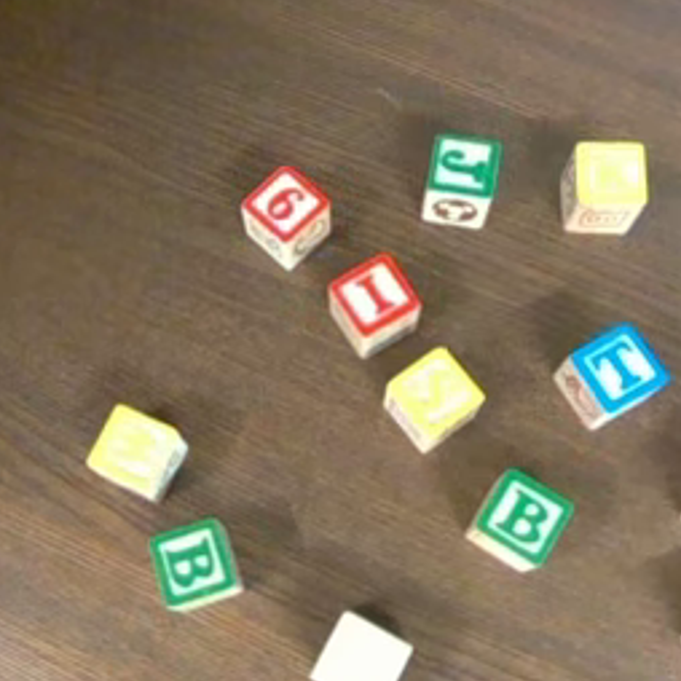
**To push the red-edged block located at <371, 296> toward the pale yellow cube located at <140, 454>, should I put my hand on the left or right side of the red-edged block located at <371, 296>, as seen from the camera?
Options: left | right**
right

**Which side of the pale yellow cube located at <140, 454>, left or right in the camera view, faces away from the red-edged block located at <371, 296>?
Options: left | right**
left

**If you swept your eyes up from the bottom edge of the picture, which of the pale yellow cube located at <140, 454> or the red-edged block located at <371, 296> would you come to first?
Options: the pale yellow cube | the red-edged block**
the pale yellow cube

